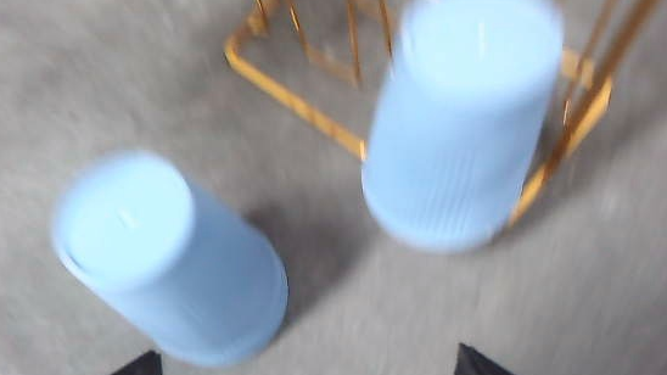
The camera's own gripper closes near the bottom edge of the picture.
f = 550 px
[request] Could you tell me how far to the left or right the racked cup located at 464,105 is from the fingers in millimetres? A rough figure will do. Tell me briefly.
[reply] Something like 53 mm right.
[request] In gripper-forward terms, how far away is the racked cup located at 464,105 from the tips in millimetres? A rough figure will do. Tell me briefly.
[reply] Roughly 90 mm ahead of the tips.
[request] In the image seen by the wrist camera, must the arm shift upward or downward to aim at the racked cup located at 464,105? Use a full sentence.
[reply] It has to go up to point at the racked cup located at 464,105.
